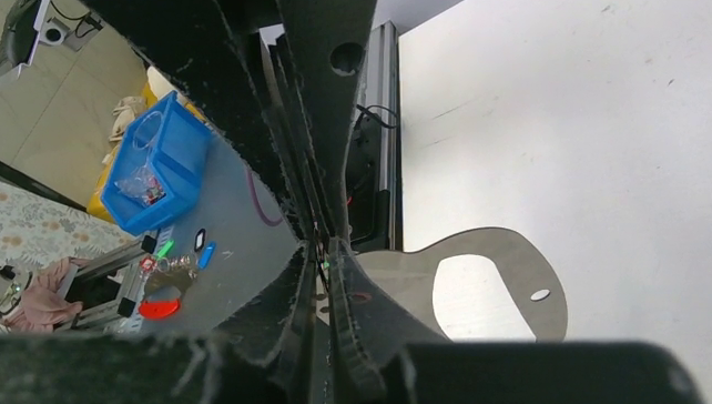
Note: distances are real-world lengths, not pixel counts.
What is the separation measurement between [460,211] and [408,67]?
27.5 cm

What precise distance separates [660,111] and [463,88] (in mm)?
220

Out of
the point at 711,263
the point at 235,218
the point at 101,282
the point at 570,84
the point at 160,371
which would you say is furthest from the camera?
the point at 101,282

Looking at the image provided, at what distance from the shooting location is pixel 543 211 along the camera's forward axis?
438mm

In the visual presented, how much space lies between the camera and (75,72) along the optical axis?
2636 mm

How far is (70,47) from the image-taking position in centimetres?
82.7

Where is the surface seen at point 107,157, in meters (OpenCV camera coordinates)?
(-1.453, -0.261, 2.690)

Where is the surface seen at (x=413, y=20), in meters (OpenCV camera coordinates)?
(0.091, -0.293, 0.771)

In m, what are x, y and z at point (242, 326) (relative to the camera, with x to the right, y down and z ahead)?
(-0.019, 0.021, 0.080)

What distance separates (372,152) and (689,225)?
13.64 inches

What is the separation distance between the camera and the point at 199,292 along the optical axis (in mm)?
695

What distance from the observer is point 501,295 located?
0.419m

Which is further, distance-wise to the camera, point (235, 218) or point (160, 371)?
point (235, 218)

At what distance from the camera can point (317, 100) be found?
11.3 centimetres

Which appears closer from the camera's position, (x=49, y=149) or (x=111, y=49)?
(x=49, y=149)

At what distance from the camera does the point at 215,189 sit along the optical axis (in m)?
0.831

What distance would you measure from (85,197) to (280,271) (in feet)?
7.923

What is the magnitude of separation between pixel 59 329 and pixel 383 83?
0.766 metres

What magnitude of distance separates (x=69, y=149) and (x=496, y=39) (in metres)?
2.635

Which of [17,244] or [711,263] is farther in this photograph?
[17,244]

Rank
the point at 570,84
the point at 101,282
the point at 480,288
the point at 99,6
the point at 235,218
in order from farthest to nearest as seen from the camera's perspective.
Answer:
the point at 101,282 → the point at 235,218 → the point at 570,84 → the point at 480,288 → the point at 99,6

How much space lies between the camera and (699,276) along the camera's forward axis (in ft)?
1.123

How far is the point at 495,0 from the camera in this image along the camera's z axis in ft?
2.099
